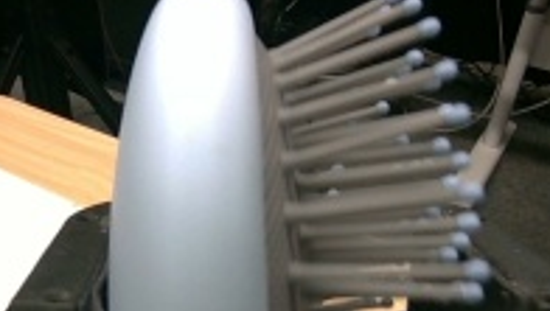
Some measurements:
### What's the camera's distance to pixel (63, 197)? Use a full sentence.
Pixel (63, 197) sits 42.8cm from the camera.

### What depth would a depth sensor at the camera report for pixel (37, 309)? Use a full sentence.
Measured from the camera, pixel (37, 309) is 7.2cm away.

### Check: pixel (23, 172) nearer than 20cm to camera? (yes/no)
No.

